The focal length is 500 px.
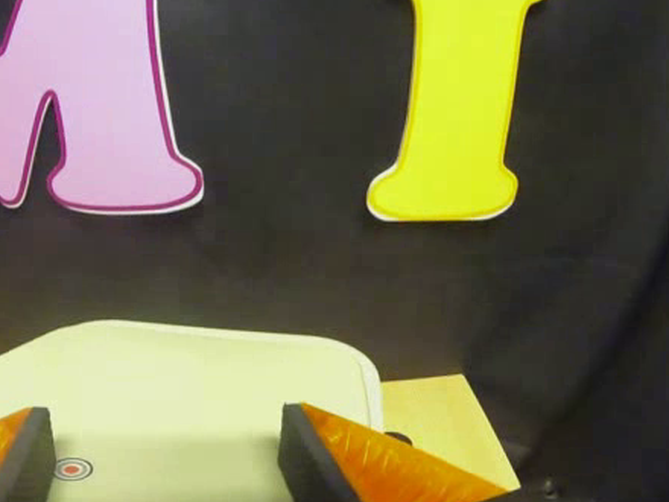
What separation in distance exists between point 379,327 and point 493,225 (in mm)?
180

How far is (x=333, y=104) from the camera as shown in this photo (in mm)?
399

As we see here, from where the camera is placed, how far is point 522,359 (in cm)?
64.1

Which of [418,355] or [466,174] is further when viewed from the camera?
[418,355]

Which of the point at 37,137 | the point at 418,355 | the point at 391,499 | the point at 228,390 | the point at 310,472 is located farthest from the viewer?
the point at 418,355

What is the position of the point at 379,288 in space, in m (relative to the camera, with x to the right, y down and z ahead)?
(0.049, 0.045, 0.521)

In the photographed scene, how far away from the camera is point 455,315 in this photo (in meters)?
0.568

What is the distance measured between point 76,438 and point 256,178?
1.029 feet

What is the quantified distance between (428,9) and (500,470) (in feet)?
1.794

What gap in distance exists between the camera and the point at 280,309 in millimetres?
520

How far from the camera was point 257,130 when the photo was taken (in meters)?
0.400

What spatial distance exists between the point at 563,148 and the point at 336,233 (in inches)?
10.30

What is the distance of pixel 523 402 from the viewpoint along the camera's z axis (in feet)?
2.284

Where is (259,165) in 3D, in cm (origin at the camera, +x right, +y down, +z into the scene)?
(-6.4, -8.5, 41.9)

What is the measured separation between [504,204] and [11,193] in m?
0.493

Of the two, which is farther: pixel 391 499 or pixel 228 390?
pixel 228 390

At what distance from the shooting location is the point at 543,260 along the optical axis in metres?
0.538

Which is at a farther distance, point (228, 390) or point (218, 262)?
point (218, 262)

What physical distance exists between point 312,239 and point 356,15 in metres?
0.235

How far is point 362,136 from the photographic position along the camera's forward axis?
1.378 feet

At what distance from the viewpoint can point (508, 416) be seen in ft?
2.333

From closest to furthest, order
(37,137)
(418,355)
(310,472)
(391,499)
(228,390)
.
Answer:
(391,499)
(310,472)
(228,390)
(37,137)
(418,355)

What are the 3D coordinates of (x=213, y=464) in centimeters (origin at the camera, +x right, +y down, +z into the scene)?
(-3.6, 8.7, 15.6)
